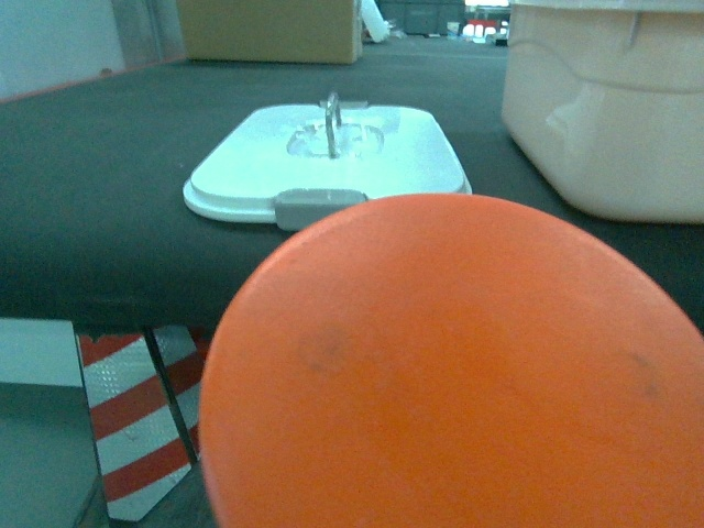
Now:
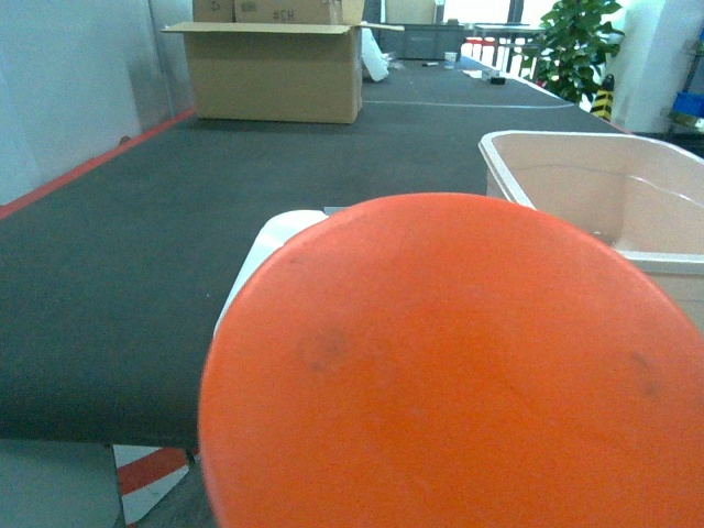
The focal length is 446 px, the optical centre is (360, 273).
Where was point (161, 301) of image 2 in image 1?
[126, 169]
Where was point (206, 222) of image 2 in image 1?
[187, 119]
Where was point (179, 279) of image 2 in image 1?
[150, 154]
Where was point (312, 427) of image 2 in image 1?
moved
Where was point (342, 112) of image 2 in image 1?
[341, 52]
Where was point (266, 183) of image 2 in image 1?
[257, 96]
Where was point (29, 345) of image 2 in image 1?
out of view
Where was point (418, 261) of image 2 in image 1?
moved
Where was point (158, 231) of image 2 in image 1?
[132, 124]
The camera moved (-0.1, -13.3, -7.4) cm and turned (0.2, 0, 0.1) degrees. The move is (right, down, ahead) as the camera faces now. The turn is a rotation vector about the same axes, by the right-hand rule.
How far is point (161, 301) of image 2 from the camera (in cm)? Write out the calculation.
Same point in image 1: (126, 169)
Lens distortion: small
Corrected for the turn = (126, 169) rotated by (-0.2, 0, -0.1) degrees = (126, 171)
Disparity in y = 171 - 301 = -130 px
Pixels from centre = 171 - 273 = -102 px
Depth = (focal length * move down - pixels from centre * move ahead) / disparity = (446 * (-13.3) - (-102) * (-7.4)) / (-130) = (-5931.8 - 754.8) / (-130) = -6686.6 / (-130) = 51.4 cm
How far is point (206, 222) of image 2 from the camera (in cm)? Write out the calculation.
Same point in image 1: (187, 119)
Lens distortion: small
Corrected for the turn = (187, 119) rotated by (-0.2, 0, -0.1) degrees = (187, 121)
Disparity in y = 121 - 222 = -101 px
Pixels from centre = 121 - 273 = -152 px
Depth = (focal length * move down - pixels from centre * move ahead) / disparity = (446 * (-13.3) - (-152) * (-7.4)) / (-101) = (-5931.8 - 1124.8) / (-101) = -7056.6 / (-101) = 69.9 cm
